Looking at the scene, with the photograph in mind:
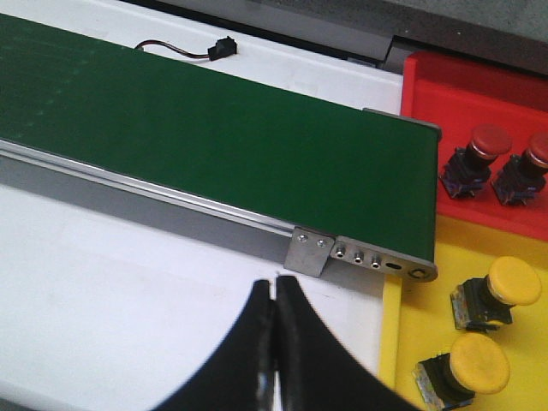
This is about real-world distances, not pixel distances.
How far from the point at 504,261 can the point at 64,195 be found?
15.37 inches

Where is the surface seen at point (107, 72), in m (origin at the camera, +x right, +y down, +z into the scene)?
(-0.163, -0.120, 0.408)

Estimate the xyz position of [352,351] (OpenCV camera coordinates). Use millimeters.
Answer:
(63, 129, 350)

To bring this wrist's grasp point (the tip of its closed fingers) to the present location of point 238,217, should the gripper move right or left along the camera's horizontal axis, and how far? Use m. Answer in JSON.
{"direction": "left", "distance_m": 0.032}

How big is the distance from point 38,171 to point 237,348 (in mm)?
414

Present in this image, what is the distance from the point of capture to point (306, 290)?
0.376 meters

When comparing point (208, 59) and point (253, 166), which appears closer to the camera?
point (253, 166)

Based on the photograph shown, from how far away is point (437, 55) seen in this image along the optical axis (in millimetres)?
530

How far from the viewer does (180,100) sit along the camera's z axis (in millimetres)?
397

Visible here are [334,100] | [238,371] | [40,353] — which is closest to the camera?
[238,371]

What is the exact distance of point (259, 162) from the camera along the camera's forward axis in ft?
1.197

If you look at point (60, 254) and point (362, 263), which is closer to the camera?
point (362, 263)

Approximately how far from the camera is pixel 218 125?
38.4 centimetres

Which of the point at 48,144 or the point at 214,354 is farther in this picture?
the point at 48,144

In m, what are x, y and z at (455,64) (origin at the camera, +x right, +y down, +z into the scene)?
(0.225, -0.165, 0.530)

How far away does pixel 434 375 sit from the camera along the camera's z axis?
313 millimetres

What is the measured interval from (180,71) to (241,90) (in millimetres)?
65

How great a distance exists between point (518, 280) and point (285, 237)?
178mm

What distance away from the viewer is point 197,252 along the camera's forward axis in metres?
0.389

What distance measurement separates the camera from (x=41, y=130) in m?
0.357

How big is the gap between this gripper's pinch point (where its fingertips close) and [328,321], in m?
0.260

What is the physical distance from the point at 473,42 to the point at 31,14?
1.851 ft

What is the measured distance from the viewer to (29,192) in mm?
404

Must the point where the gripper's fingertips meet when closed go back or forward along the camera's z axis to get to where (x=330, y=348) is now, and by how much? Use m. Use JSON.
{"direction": "back", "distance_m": 0.038}

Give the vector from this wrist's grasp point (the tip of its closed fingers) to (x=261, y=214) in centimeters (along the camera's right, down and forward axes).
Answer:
(-1.3, -1.7, 21.7)

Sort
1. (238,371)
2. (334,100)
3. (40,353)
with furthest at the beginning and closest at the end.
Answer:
(334,100) > (40,353) > (238,371)

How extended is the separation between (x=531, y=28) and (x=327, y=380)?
547 mm
